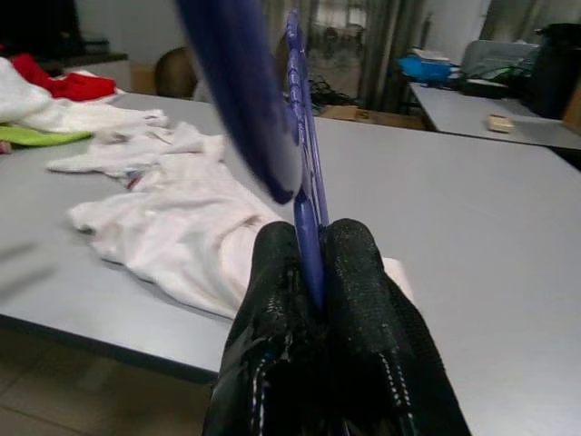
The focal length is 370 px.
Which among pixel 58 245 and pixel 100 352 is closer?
pixel 100 352

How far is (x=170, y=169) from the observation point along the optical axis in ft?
1.468

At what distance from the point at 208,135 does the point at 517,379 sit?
1.752ft

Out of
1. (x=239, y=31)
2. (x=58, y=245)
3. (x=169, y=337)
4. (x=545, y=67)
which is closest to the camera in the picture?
(x=239, y=31)

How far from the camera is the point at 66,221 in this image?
14.01 inches

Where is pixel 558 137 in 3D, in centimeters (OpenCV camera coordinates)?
(60.8, -17.7, 84.4)

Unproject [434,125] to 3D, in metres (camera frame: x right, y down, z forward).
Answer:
(0.337, -0.212, 0.877)

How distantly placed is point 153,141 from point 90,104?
0.229 meters

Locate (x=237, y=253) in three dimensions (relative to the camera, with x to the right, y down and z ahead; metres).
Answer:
(-0.044, 0.031, 0.299)

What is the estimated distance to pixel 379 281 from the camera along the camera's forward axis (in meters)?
0.068

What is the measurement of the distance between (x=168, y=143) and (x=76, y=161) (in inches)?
4.79

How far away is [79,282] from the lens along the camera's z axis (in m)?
0.287

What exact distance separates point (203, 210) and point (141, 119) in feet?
1.164

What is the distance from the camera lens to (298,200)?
0.281 ft

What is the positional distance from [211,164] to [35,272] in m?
0.245

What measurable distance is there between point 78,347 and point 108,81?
76.4 centimetres

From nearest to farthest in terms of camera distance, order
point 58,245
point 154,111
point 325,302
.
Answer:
1. point 325,302
2. point 58,245
3. point 154,111

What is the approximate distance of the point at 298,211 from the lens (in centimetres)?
8.4

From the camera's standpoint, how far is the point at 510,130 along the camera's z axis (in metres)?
0.844

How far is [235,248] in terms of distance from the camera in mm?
304

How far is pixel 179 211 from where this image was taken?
1.179 ft

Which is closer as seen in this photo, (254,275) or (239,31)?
(239,31)

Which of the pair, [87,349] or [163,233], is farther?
[163,233]
